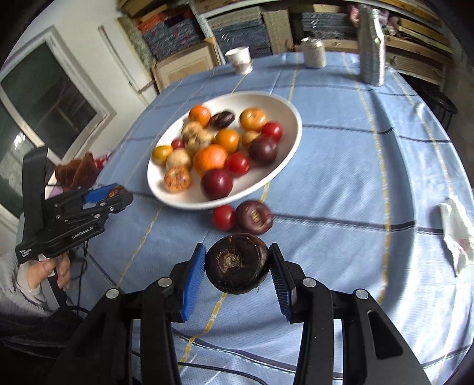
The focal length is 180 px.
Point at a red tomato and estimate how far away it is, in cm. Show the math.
Location: (222, 214)
Edge pixels: (223, 205), (223, 230)
Apparent size = 230 - 205 = 25 px
True size ~ 2.8 cm
Depth = focal length * true size / apparent size = 180 * 2.8 / 25 = 20.2 cm
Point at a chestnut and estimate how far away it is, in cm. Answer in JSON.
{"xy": [237, 262], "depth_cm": 10.9}
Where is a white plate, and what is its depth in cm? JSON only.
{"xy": [278, 108], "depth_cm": 27.2}
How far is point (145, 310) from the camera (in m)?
0.05
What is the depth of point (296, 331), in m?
0.13
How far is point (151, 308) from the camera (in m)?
0.06
